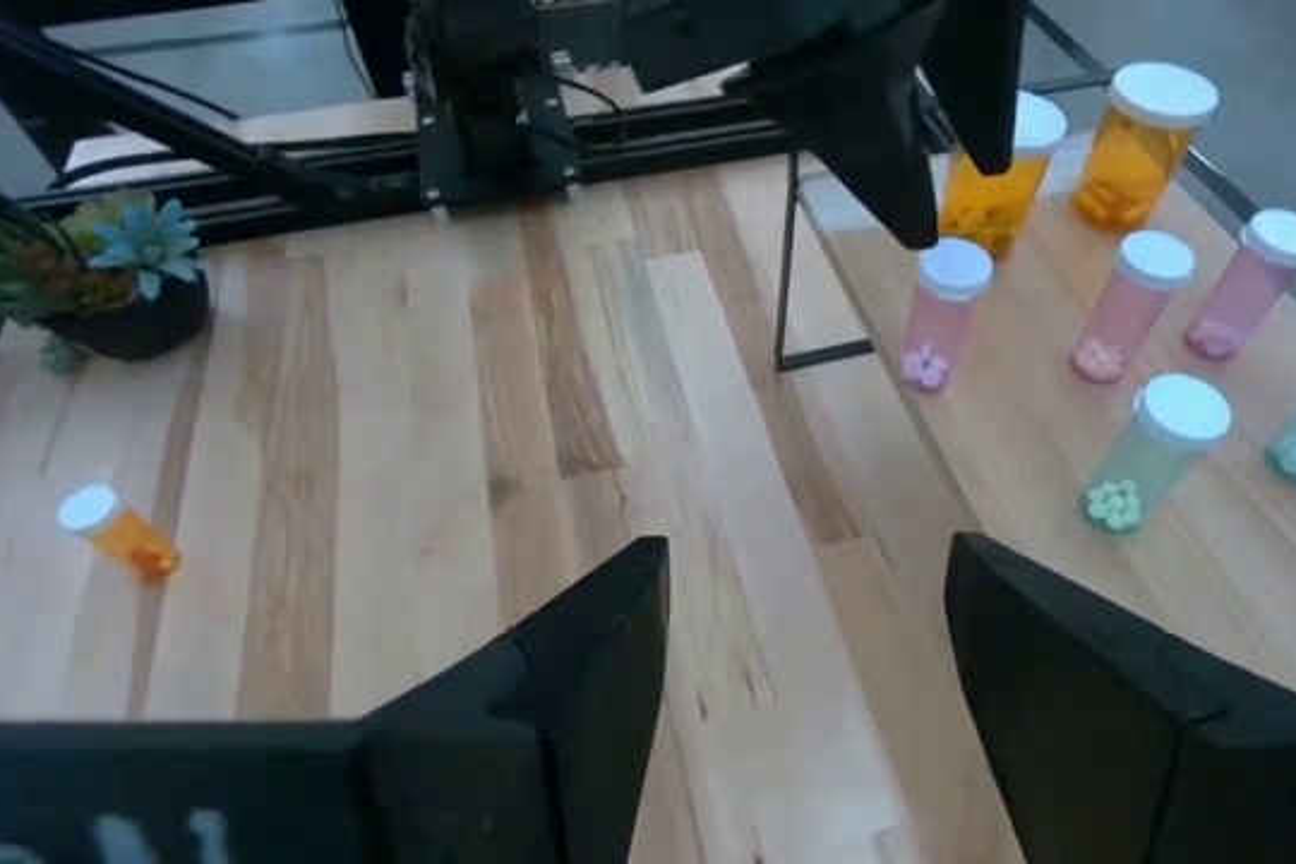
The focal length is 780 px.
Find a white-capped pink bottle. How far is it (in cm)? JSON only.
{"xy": [1280, 250], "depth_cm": 29.0}
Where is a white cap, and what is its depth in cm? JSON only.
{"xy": [1162, 94], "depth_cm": 34.4}
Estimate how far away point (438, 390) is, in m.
0.513
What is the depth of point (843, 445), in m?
0.489
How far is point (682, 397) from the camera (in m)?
0.512
